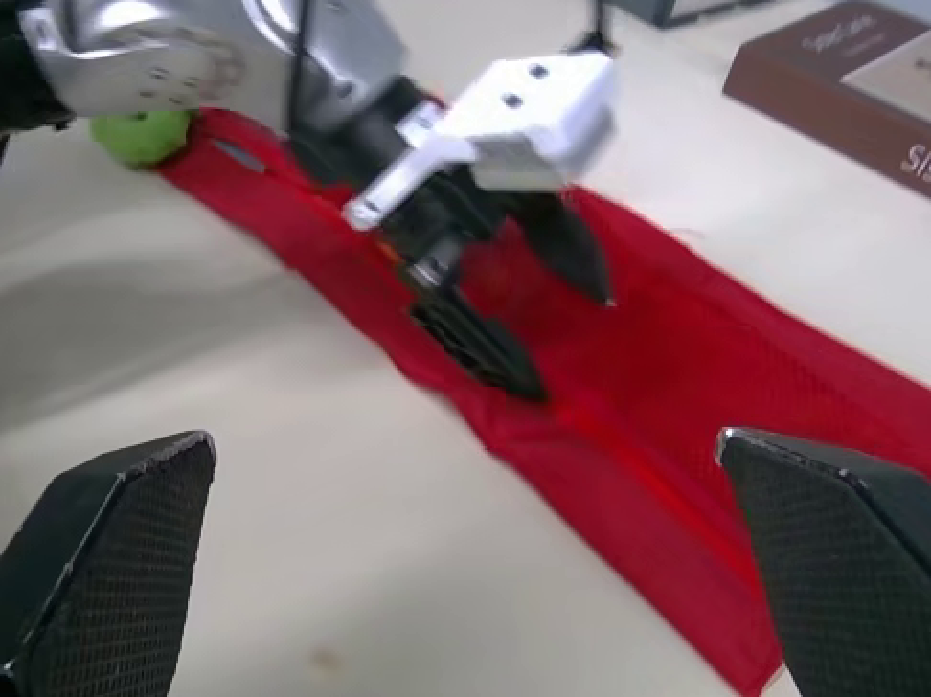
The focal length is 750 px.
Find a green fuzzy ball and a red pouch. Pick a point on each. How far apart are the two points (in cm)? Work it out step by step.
Green fuzzy ball: at (142, 140), depth ≈ 42.7 cm
Red pouch: at (692, 359), depth ≈ 34.8 cm
Difference across the image ≈ 31.3 cm
Depth difference = 42.7 - 34.8 = 7.9 cm
Straight-line distance = sqrt(difference across the image^2 + depth difference^2) = sqrt(31.3^2 + 7.9^2) = 32.3 cm
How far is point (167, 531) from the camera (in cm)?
8.4
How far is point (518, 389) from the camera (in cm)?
32.4
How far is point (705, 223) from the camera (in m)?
0.422
